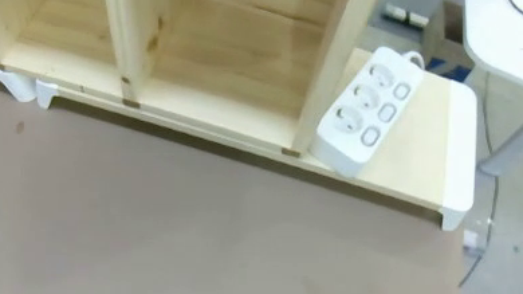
### How wide is the white power strip at (354, 126) from the gripper's point of view? Reply in plain English.
Maybe 0.069 metres.

### How much distance separates the camera from the white power strip at (354, 126)? Reply in plain English.
Its depth is about 0.547 metres.

